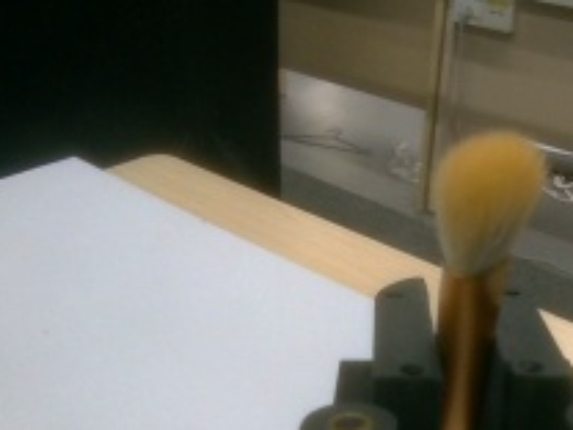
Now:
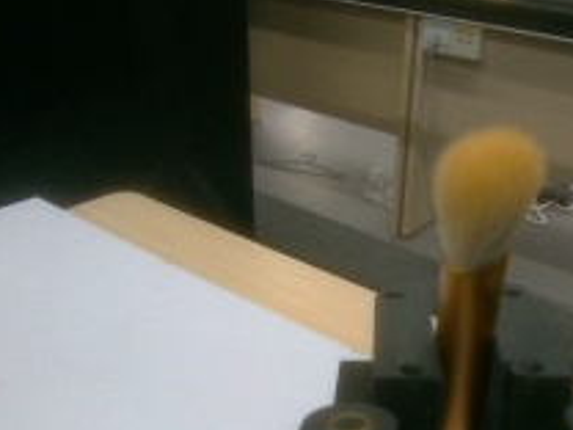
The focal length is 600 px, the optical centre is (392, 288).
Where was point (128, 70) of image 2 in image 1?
[159, 38]
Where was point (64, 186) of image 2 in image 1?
[100, 147]
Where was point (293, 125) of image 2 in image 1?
[319, 99]
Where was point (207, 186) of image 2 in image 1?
[236, 156]
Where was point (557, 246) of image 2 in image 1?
out of view
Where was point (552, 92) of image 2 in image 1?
out of view
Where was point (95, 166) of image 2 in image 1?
[126, 134]
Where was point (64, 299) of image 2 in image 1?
[104, 253]
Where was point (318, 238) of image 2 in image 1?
[343, 212]
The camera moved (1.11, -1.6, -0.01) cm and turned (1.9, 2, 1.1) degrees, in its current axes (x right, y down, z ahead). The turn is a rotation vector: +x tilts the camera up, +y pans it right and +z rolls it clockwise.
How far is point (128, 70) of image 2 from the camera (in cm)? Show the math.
Match in image 1: (159, 38)
Lens distortion: small
Corrected for the turn = (159, 38) rotated by (-1.9, -2, -1.1) degrees = (133, 62)
Shift in y = 62 - 70 = -8 px, too small to triangulate
Depth by eye ~ 114.5 cm
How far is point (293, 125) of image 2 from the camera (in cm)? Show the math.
Match in image 1: (319, 99)
Lens distortion: small
Corrected for the turn = (319, 99) rotated by (-1.9, -2, -1.1) degrees = (295, 121)
Shift in y = 121 - 125 = -4 px, too small to triangulate
Depth by eye ~ 281.0 cm
